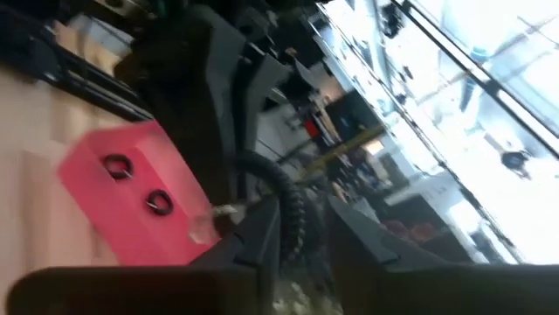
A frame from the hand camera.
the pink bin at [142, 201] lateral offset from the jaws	left: 221 mm
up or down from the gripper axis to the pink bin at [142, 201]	down
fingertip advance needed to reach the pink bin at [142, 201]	292 mm
